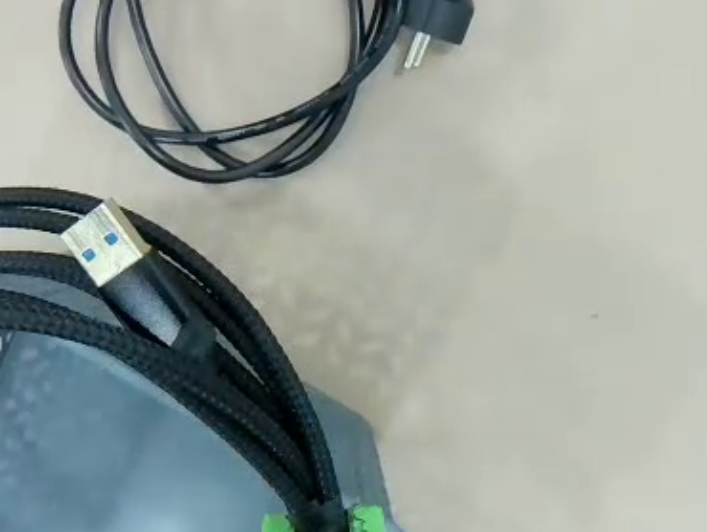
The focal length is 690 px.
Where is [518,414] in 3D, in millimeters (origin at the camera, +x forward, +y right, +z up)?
(356, 89, -78)

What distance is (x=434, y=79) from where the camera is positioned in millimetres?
333

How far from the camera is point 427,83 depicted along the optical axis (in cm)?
33.4

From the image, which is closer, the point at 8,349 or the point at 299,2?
the point at 299,2

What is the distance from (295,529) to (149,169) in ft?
0.808

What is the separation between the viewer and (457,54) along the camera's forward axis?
332 millimetres

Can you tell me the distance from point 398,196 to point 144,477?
0.676 ft

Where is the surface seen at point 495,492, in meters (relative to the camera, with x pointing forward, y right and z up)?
(0.363, 0.080, -0.124)

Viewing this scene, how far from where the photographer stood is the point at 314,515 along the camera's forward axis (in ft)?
0.448

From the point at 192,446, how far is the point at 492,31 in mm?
267

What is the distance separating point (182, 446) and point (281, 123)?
0.178 meters

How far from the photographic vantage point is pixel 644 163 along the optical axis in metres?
0.337

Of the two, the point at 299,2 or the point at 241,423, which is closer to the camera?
the point at 241,423

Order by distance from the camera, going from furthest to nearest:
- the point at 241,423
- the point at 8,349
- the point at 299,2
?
1. the point at 8,349
2. the point at 299,2
3. the point at 241,423

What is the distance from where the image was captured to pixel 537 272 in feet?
1.135

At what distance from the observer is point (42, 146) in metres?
0.338

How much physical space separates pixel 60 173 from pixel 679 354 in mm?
348

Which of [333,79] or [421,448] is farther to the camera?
[421,448]

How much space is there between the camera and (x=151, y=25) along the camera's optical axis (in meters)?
0.330

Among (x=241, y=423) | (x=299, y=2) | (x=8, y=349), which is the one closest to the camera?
(x=241, y=423)

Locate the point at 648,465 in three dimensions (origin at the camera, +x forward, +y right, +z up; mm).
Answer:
(360, 171, -110)

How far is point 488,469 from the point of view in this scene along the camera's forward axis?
36.1 cm

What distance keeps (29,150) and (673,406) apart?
1.247ft
